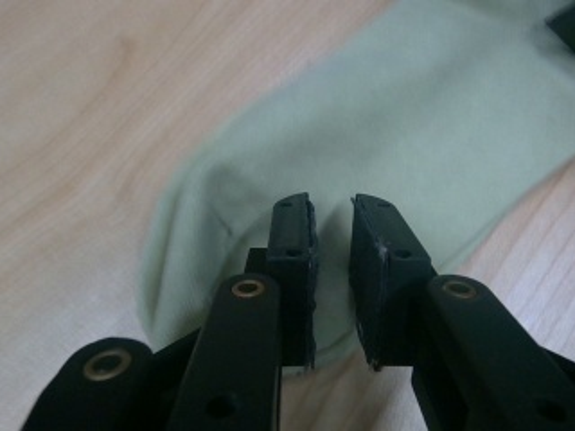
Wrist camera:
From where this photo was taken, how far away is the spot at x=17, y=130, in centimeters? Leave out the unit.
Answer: 13.7
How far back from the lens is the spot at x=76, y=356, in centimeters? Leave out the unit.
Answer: 6.0
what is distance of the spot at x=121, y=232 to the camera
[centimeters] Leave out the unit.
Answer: 12.1
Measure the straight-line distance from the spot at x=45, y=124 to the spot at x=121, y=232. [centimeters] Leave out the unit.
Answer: 5.2
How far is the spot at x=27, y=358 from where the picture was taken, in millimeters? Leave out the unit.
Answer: 109
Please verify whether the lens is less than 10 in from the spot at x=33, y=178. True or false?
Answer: True
